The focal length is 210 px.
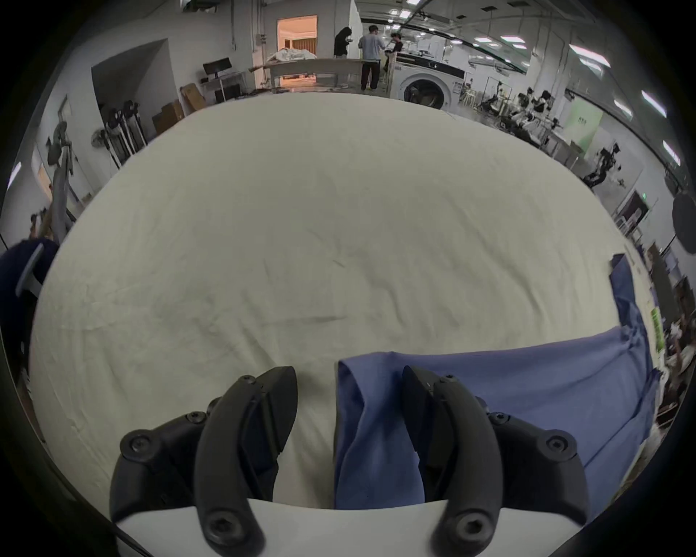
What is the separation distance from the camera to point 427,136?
315 millimetres

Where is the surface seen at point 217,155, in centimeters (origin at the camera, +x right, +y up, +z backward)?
(-20.8, 19.7, -24.5)

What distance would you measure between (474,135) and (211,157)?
23.71 inches

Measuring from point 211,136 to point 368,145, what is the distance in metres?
0.34

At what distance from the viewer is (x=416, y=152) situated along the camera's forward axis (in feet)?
0.88

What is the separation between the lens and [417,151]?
273 millimetres

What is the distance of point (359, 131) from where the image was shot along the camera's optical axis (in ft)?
0.97

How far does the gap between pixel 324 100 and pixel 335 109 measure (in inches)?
5.19

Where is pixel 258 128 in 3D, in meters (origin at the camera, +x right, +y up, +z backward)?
(-0.175, 0.293, -0.304)

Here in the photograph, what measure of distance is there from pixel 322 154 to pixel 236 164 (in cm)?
11.9

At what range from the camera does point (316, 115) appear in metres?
0.34

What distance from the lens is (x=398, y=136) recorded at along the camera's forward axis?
29.6cm

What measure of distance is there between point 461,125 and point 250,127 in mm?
561

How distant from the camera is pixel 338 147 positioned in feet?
0.83

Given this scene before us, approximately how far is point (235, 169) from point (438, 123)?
48.1 cm

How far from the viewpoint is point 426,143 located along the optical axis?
294 mm

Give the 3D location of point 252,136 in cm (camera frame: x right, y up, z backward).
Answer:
(-16.8, 24.9, -27.9)

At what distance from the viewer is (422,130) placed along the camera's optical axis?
335mm
